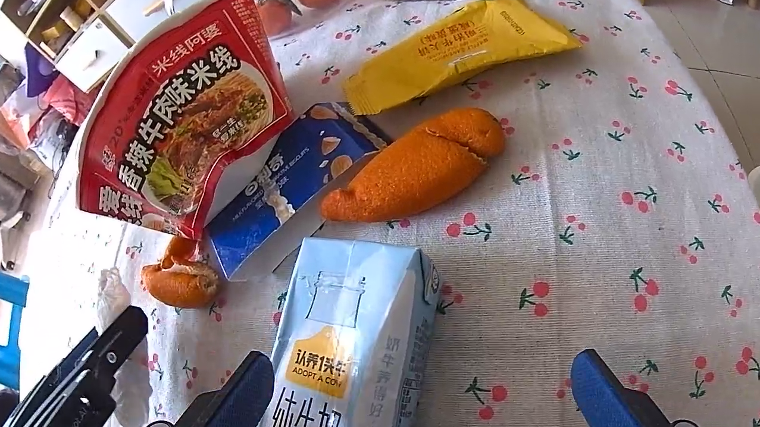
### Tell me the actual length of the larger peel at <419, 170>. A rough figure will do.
3 inches

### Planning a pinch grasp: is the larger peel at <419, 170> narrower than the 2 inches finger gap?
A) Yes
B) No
A

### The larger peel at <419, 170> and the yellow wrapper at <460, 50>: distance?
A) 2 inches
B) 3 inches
B

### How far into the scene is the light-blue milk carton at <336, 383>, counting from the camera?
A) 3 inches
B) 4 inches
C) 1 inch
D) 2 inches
B

